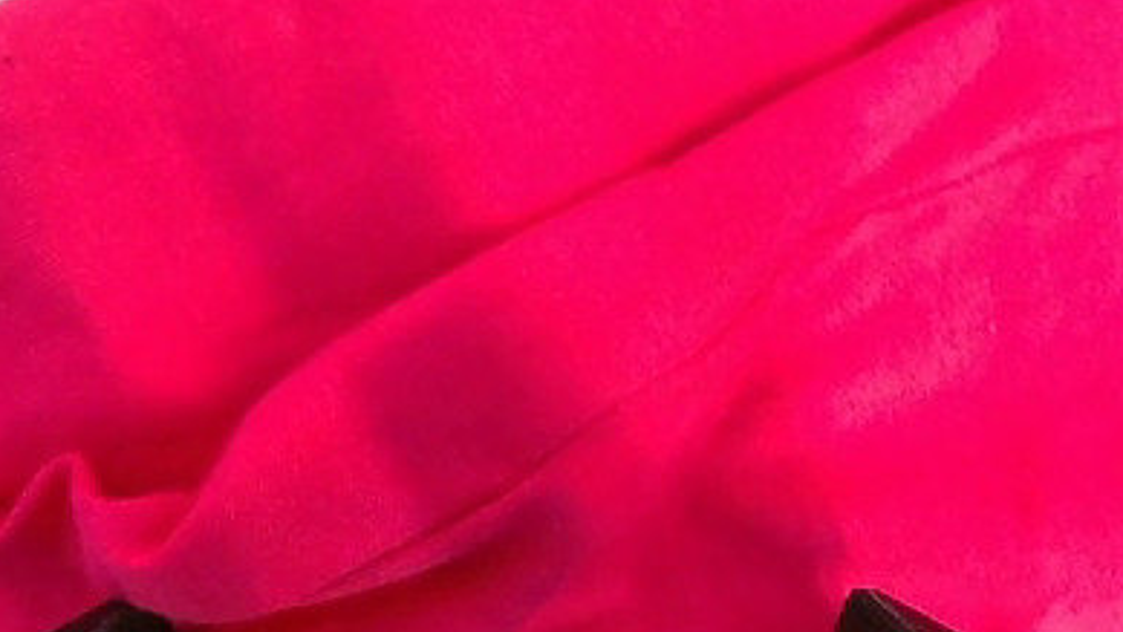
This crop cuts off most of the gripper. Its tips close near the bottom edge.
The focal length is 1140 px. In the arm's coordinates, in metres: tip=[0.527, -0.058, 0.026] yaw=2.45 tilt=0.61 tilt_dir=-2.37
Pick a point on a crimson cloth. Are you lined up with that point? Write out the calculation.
Crimson cloth: at (575, 229)
Going straight down, the gripper lands at: (499, 618)
Gap right in the picture ≈ 0.009 m
Gap up in the picture ≈ 0.050 m
Picture right, in the arm's axes = (cos(yaw), sin(yaw)) = (cos(2.45), sin(2.45)) = (-0.770, 0.638)
Picture up, in the arm's axes = (-sin(yaw), cos(yaw)) = (-0.638, -0.770)
Move = gap right × picture right + gap up × picture up = 0.009 × (-0.770, 0.638) + 0.050 × (-0.638, -0.770) = (-0.039, -0.033) m
Goal = tip + move = (0.527, -0.058) + (-0.039, -0.033) = (0.488, -0.091) m
Distance to move = √((-0.039)² + (-0.033)²) = 0.051 m
Lined up (within 0.02 m)? 0.051 ≥ 0.02, so no
